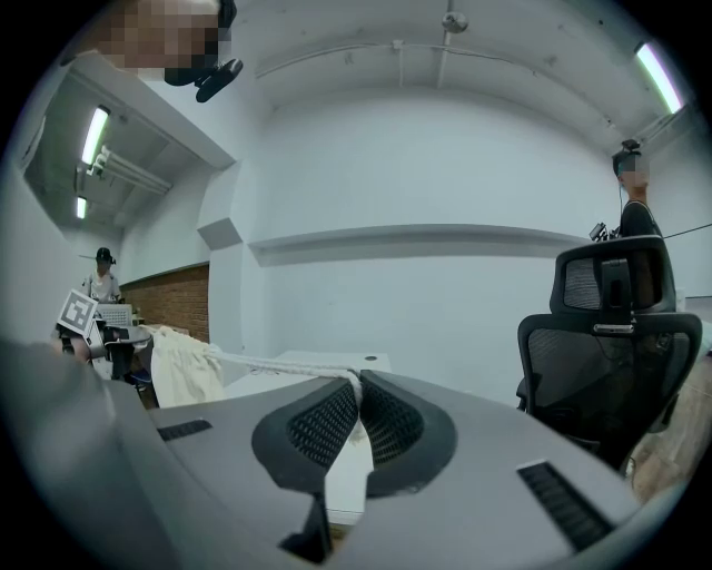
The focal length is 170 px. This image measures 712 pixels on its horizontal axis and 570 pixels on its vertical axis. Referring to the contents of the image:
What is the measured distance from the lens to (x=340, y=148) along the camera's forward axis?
1.028 m

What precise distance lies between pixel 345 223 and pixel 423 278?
59.3cm

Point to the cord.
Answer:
[278,362]

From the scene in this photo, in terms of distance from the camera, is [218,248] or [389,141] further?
[218,248]

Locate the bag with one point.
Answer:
(185, 366)

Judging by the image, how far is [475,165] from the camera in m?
0.866

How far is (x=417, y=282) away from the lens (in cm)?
102.7

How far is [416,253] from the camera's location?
103.8 cm

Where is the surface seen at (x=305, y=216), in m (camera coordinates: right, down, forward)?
(-0.343, -0.462, 1.026)

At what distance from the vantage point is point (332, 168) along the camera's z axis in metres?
1.024

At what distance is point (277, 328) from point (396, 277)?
0.931 metres

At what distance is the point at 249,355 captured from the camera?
41.50 inches

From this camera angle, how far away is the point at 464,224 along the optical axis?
0.872 m

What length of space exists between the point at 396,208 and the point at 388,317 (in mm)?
670

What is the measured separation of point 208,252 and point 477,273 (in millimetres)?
2178

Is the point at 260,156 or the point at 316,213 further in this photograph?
the point at 260,156

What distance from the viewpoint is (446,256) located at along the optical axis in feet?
3.296

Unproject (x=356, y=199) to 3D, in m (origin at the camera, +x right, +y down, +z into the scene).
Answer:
(-0.009, -0.544, 0.978)

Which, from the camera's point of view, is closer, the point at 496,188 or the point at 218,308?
the point at 496,188
